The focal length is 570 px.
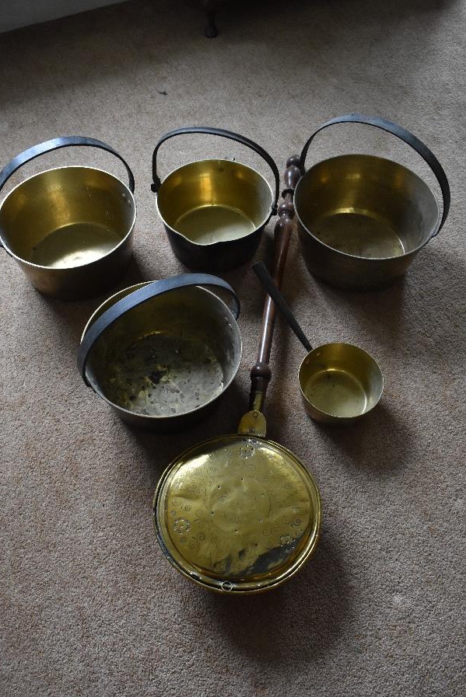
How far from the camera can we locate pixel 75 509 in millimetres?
1289

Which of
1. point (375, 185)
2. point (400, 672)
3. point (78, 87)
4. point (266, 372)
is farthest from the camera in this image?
point (78, 87)

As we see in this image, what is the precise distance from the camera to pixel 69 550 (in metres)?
1.24

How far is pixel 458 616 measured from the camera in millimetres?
1174

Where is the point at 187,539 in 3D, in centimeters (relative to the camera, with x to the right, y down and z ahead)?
(-9, 38, 113)

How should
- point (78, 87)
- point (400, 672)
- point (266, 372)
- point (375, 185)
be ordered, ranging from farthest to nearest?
1. point (78, 87)
2. point (375, 185)
3. point (266, 372)
4. point (400, 672)

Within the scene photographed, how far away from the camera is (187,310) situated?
1.46 m

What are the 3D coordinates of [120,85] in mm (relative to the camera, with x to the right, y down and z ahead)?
(-421, -984, 2143)

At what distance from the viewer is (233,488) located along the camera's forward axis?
1.16 m

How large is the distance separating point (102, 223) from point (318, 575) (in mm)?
1134

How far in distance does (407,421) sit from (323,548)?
0.38 meters

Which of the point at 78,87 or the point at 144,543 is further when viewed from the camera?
the point at 78,87

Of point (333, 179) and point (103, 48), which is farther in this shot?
point (103, 48)

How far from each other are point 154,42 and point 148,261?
114 centimetres

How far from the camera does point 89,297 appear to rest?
1.59 metres

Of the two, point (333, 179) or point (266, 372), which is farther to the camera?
point (333, 179)

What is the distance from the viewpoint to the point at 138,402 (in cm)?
138

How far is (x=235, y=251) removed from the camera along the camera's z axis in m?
1.54

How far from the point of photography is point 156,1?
244 centimetres

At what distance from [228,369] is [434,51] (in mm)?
1741

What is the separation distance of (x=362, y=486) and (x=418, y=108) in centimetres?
148

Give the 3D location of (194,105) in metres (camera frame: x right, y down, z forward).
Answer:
(-0.14, -0.88, 2.08)

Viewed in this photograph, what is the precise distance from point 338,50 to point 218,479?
1877 millimetres
